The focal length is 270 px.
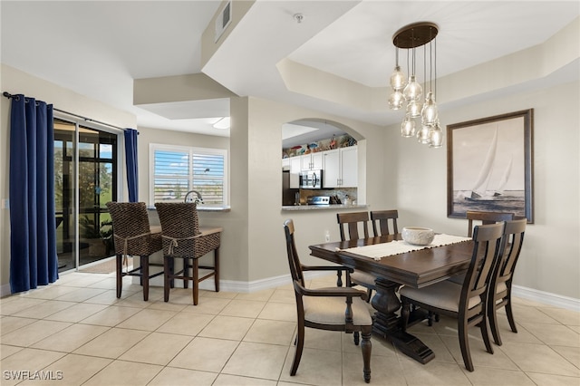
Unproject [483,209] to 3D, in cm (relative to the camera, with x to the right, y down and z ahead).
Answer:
(237, 21, 334)

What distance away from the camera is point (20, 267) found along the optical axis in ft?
10.1

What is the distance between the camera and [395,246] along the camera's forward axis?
7.46ft

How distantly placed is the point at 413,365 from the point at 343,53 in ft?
9.08

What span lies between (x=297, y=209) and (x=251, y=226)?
2.18ft

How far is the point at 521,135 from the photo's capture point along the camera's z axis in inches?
120

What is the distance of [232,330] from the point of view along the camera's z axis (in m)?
2.32

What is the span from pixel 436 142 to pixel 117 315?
3297mm

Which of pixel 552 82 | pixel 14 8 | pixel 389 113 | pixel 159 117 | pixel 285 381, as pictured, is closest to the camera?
pixel 285 381

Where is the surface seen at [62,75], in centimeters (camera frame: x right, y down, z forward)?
(-276, -143, 332)

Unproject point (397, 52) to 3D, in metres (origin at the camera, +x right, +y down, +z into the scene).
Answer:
(1.07, -1.41, 2.72)

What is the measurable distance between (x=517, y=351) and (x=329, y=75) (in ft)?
10.3

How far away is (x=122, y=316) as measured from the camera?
8.41 feet

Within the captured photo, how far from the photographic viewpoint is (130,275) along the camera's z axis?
3.05 meters

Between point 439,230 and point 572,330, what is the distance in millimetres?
1643

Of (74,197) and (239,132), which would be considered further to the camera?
(74,197)

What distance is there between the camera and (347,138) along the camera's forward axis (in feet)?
18.0

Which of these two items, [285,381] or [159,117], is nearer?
[285,381]

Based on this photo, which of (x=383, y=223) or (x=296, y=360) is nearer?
(x=296, y=360)

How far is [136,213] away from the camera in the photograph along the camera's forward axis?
9.41ft

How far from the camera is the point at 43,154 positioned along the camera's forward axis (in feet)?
10.8

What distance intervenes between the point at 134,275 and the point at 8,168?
1.88 metres

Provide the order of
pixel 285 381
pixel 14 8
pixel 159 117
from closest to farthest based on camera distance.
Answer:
pixel 285 381 < pixel 14 8 < pixel 159 117
